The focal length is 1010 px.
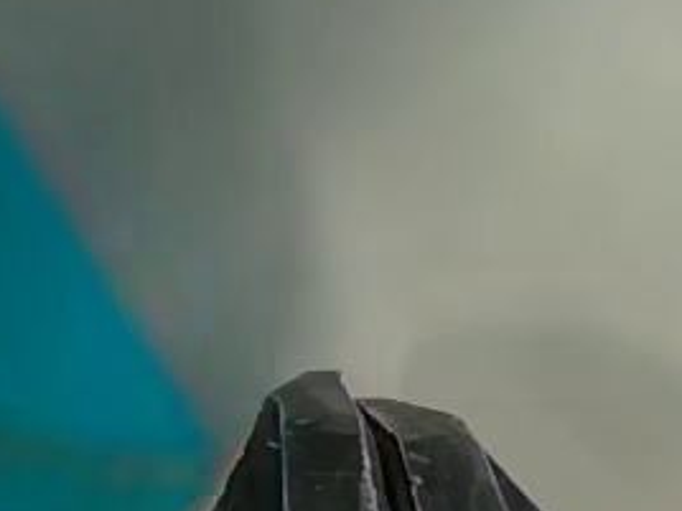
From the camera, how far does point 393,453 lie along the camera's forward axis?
0.076 m

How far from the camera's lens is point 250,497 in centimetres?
7.1

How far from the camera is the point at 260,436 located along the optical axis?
76 mm

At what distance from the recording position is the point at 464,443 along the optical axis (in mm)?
77
